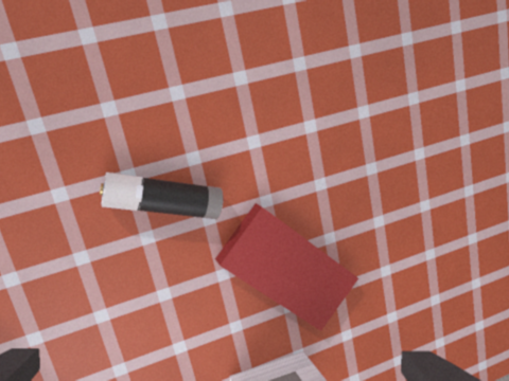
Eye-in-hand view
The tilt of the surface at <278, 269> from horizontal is 0°.
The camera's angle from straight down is 23°.
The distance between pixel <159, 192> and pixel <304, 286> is 9 centimeters.
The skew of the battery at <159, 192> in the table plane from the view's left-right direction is 11°.
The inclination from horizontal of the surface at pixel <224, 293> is 0°.
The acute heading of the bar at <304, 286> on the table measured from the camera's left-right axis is 38°.
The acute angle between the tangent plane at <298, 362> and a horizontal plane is 90°.
